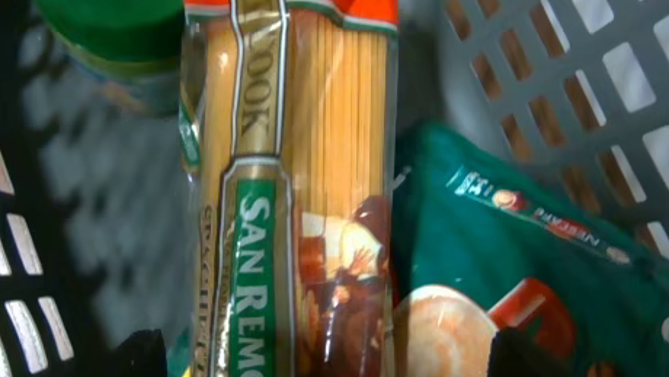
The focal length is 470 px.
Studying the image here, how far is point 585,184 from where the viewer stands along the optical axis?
0.226 meters

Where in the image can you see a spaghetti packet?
(288,201)

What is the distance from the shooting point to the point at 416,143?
20.8 centimetres

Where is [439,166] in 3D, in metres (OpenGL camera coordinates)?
(0.043, 0.009, -0.195)

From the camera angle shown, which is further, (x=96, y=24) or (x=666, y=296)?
(x=666, y=296)

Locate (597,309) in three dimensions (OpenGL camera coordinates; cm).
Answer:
(9.2, -4.3, -16.4)

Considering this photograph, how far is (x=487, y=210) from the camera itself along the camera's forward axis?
180 mm

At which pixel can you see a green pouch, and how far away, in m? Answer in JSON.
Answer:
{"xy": [572, 302], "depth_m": 0.164}

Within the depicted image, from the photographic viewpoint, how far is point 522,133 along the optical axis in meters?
0.250

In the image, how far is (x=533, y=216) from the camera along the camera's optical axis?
180mm

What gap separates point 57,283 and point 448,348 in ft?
0.537

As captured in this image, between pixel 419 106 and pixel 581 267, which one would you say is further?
pixel 419 106

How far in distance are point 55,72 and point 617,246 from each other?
0.858 feet

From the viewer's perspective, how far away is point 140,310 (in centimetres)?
21.6

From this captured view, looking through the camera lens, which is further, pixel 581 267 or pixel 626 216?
pixel 626 216

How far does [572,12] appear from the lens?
0.201 metres

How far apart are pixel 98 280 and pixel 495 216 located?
0.578 ft

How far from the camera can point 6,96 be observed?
0.219 m

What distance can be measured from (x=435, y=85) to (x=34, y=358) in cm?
23.0
